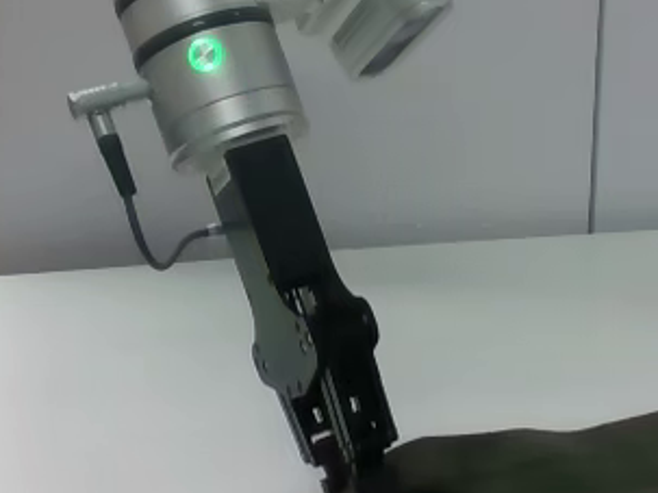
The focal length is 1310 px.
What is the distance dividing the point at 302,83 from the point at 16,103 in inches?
6.98

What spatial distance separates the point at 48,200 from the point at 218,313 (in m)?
0.163

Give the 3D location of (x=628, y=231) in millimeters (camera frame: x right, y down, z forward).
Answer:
(203, -10, 888)

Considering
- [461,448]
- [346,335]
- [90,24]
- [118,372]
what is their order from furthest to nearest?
1. [90,24]
2. [118,372]
3. [461,448]
4. [346,335]

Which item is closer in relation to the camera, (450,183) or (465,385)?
(465,385)

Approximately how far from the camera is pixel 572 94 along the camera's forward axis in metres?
0.854

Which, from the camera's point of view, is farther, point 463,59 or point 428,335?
point 463,59

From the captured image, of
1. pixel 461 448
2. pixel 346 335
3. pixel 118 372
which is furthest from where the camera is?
pixel 118 372

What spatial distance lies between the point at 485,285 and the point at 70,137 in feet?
0.900

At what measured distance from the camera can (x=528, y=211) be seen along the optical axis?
0.877m

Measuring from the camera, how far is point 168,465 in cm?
57.8

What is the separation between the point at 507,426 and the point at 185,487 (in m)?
0.150

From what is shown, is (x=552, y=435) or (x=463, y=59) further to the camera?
(x=463, y=59)

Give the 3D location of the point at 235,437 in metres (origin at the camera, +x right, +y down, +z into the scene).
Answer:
(-0.042, 0.087, 0.602)

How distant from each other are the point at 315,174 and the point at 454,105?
0.101 m

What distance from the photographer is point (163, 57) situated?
49.5 cm

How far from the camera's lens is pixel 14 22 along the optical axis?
80.0 cm

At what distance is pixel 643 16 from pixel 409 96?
161 millimetres

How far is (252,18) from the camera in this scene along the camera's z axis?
501 millimetres

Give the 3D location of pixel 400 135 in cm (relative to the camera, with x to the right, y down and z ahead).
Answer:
(4.7, -7.2, 85.0)

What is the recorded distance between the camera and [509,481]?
1.778ft

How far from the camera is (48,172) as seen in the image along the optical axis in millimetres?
833

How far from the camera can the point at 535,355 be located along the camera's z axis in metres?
0.682
